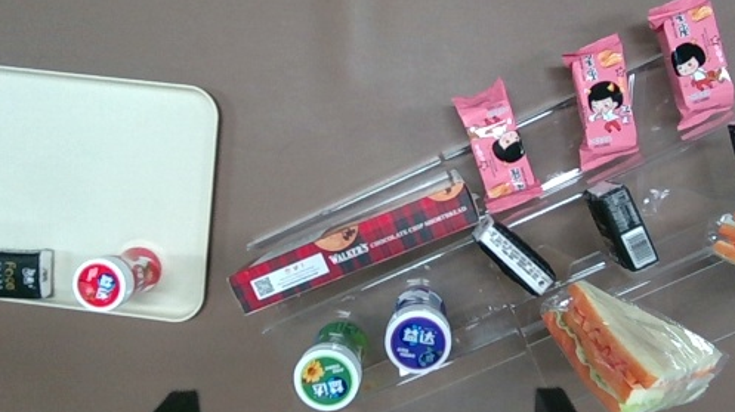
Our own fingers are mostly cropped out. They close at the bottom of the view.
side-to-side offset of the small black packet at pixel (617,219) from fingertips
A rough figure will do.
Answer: It's 7 inches to the right.
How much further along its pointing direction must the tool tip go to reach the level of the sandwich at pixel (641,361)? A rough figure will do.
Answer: The sandwich at pixel (641,361): 8 inches.
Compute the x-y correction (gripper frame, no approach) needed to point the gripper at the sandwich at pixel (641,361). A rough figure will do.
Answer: You'd move 6 inches to the right and 3 inches down.
